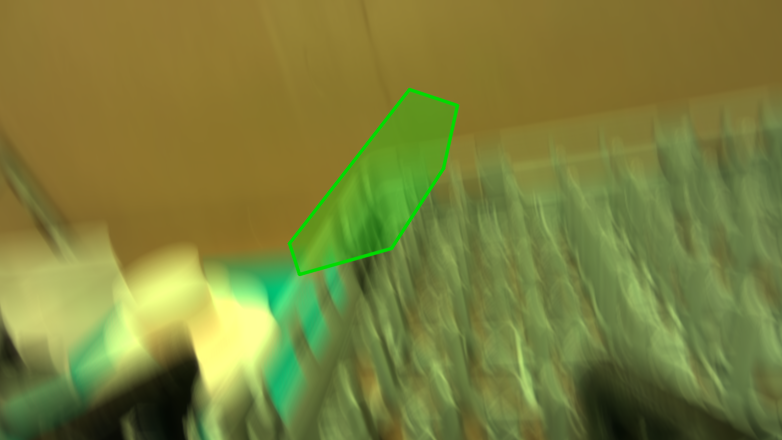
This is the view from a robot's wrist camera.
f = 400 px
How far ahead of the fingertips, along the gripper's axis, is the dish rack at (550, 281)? 236 mm
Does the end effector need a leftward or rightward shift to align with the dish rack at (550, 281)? Right
